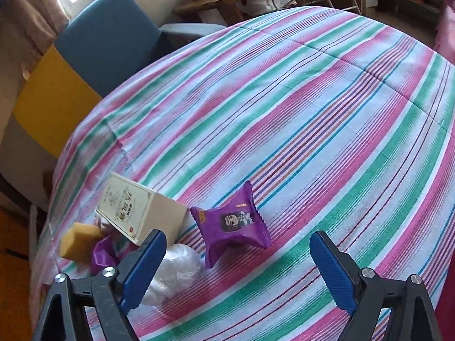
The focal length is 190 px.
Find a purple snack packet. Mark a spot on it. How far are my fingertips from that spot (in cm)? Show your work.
Where the fingertips would meet: at (238, 230), depth ≈ 12.9 cm
Purple snack packet: at (237, 221), depth ≈ 14.1 cm
Ahead = object depth - fingertip depth = 14.1 - 12.9 = 1.2 cm
Right of the fingertips ≈ -0.1 cm
Down from the fingertips ≈ -0.4 cm
Total distance = √(ahead² + right² + down²) = √(1.2² + (-0.1)² + (-0.4)²) = 1.3 cm
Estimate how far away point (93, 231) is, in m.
0.202
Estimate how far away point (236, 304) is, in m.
0.140
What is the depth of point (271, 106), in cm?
20.9
